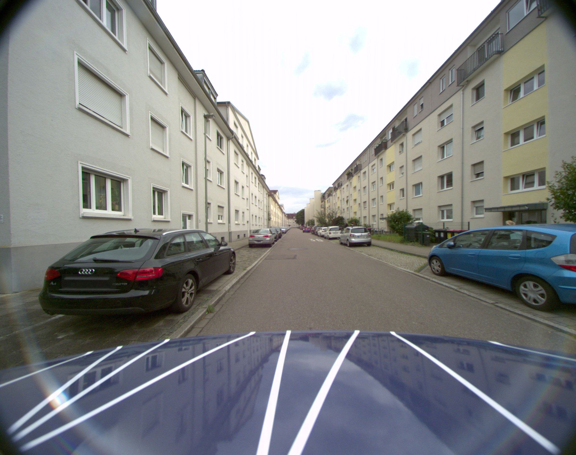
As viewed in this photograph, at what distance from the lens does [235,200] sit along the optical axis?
20.5 m

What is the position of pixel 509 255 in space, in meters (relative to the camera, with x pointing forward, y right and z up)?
(4.41, 4.80, -0.57)

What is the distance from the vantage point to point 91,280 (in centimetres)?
261

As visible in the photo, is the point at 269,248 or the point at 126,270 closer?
the point at 126,270

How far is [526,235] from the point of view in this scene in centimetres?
398

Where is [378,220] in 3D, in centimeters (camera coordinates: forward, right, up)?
(3143, 1389, 144)

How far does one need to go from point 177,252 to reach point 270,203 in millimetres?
52917

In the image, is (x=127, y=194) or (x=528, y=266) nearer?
(x=528, y=266)

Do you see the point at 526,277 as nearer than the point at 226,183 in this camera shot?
Yes

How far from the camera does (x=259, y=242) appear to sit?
14.5 meters

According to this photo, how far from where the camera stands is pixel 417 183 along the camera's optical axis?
21.5 m

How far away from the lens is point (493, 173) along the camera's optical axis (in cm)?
1333

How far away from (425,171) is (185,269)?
23621 millimetres

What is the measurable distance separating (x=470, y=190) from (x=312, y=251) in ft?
42.3

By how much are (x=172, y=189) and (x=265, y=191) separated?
116ft

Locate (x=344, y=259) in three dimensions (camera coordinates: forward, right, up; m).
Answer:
(10.14, 2.76, -1.50)

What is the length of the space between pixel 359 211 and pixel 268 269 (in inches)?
1435

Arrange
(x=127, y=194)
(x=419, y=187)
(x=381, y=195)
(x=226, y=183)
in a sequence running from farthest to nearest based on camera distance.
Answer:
(x=381, y=195) → (x=419, y=187) → (x=226, y=183) → (x=127, y=194)

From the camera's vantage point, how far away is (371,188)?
112 ft

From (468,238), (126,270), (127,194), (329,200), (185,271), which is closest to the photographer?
(126,270)

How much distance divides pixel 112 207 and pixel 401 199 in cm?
2681

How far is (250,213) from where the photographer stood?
91.6 feet

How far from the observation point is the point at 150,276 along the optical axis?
2827 mm
